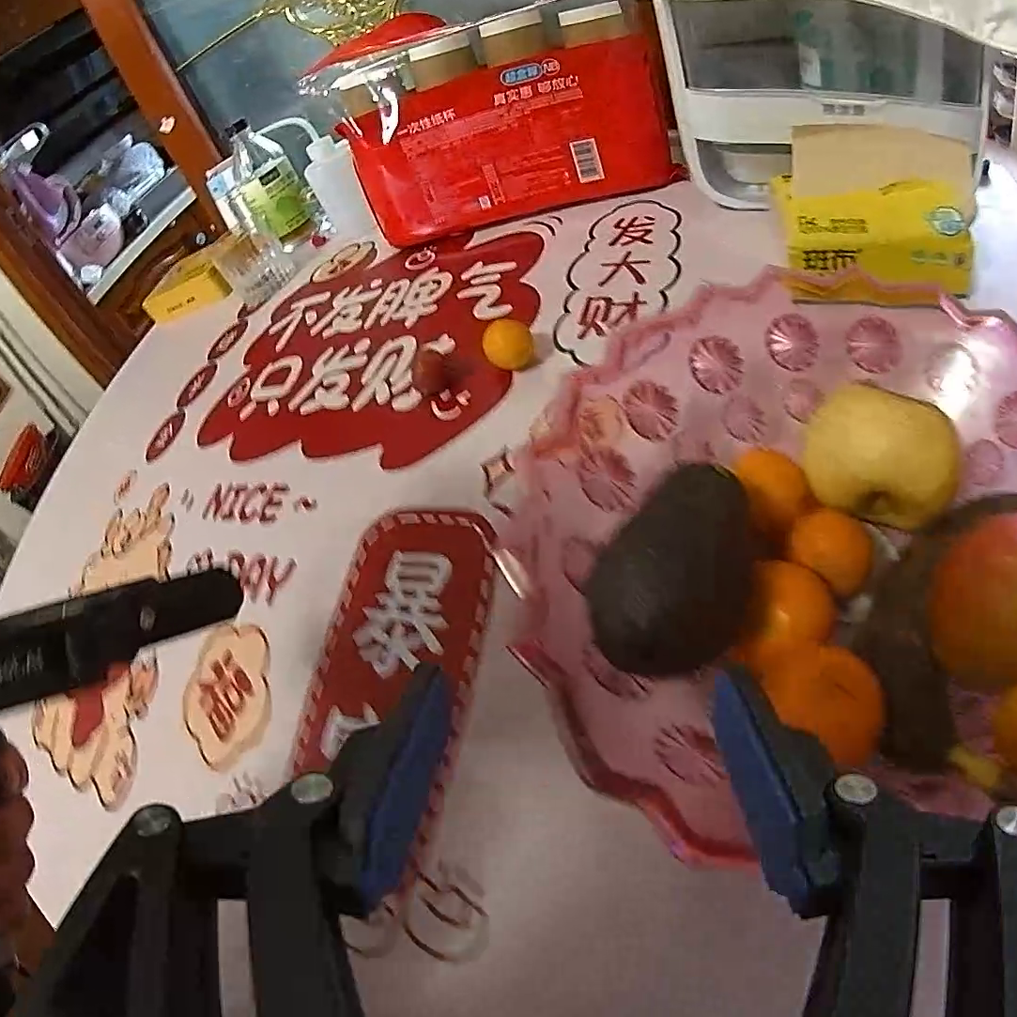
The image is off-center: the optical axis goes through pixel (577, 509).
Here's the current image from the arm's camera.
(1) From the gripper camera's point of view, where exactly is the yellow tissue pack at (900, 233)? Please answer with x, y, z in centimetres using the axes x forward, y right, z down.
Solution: 28.7, 20.1, -18.5
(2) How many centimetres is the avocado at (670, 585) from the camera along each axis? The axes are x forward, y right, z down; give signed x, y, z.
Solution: 17.7, 2.8, 1.8
